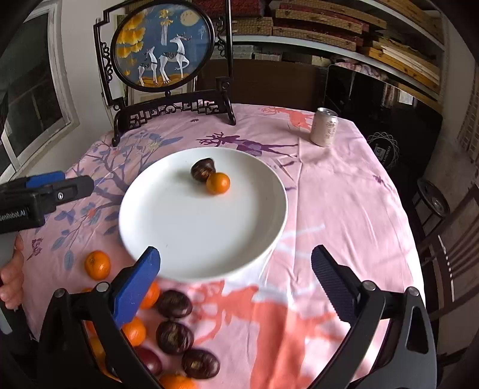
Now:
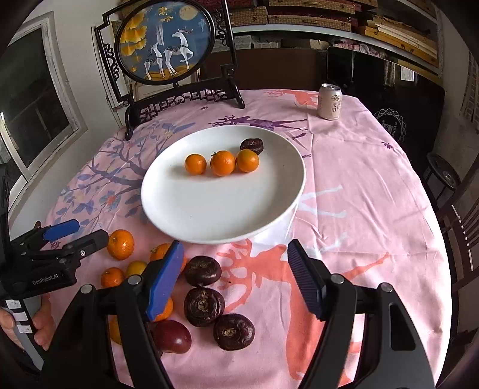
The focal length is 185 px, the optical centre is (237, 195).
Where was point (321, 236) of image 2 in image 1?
[295, 278]
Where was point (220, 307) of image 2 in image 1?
[189, 341]
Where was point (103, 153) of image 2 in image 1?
[89, 157]
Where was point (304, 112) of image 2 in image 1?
[297, 135]
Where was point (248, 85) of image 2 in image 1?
[243, 98]
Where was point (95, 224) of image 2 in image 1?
[74, 237]
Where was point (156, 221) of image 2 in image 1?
[132, 245]
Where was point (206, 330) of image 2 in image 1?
[175, 360]
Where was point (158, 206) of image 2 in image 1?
[135, 230]
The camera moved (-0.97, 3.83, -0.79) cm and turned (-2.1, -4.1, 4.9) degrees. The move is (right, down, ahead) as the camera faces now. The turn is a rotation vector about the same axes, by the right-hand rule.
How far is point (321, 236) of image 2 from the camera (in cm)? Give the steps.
Same point in image 1: (295, 278)
Lens distortion: too large to triangulate
Depth ≈ 21.2 cm
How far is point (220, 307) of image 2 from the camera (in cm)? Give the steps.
Same point in image 1: (189, 341)
Lens distortion: too large to triangulate
Depth ≈ 15.8 cm
